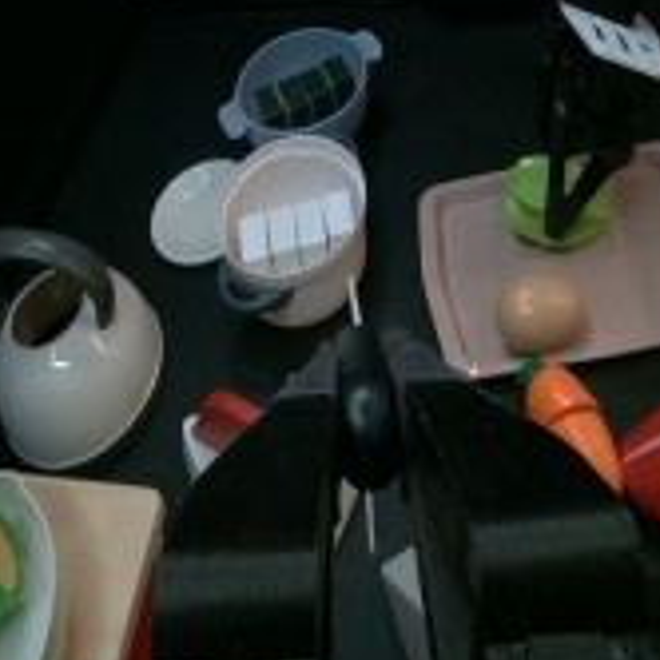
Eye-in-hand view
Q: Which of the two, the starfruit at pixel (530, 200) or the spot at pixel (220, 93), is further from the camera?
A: the spot at pixel (220, 93)
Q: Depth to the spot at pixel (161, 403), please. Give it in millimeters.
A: approx. 525 mm
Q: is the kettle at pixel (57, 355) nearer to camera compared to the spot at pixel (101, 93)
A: yes
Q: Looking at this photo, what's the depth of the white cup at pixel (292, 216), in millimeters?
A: approx. 538 mm
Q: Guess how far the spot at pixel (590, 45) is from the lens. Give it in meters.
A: approx. 0.407 m
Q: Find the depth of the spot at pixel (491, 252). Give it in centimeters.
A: approx. 54.1 cm
